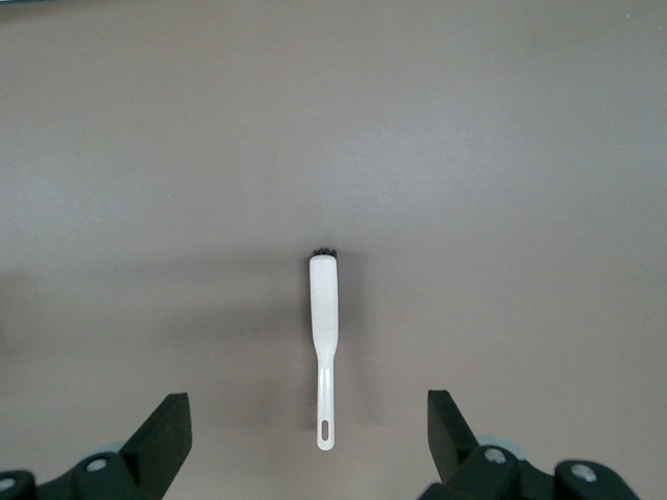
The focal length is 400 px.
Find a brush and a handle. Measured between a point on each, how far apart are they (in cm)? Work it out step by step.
Brush: at (323, 260), depth: about 57.8 cm
Handle: at (325, 374), depth: about 59.7 cm
Difference in the image plane: about 16.9 cm
Depth difference = 59.7 - 57.8 = 1.9 cm
Total distance = sqrt(difference in the image plane^2 + depth difference^2) = sqrt(16.9^2 + 1.9^2) = 17.0 cm
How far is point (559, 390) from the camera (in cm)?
63.3
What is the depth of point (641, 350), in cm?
62.0
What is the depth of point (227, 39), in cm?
58.4
